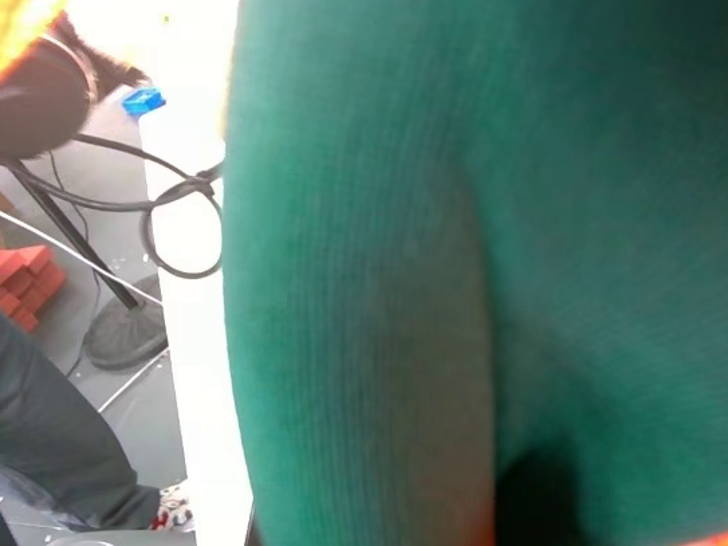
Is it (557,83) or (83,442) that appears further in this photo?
(83,442)

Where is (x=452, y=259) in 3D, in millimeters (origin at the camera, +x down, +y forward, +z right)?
(-1, 52, 9)

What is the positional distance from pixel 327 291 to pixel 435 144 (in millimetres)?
17

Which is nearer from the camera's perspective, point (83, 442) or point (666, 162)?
point (666, 162)

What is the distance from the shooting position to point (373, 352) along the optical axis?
5.2 centimetres

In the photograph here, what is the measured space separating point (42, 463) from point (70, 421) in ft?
0.23

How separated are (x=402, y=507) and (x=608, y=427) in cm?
2.5

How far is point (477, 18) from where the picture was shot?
0.05 m

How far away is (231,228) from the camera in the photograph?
5.3 centimetres

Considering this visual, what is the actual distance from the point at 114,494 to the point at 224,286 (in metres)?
0.99

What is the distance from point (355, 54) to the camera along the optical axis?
4.7 cm

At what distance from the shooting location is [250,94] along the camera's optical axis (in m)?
0.05

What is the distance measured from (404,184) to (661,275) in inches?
1.10

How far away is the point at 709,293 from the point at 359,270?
3.5cm

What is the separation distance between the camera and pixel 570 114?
50 millimetres

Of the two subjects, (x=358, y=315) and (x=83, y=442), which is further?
(x=83, y=442)

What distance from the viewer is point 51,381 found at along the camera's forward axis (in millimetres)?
773

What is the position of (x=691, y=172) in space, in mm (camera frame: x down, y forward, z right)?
(-10, 51, 32)

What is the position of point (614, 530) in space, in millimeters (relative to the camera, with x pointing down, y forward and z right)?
(31, 62, 30)

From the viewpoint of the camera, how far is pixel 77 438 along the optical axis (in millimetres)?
808

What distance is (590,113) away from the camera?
50 millimetres
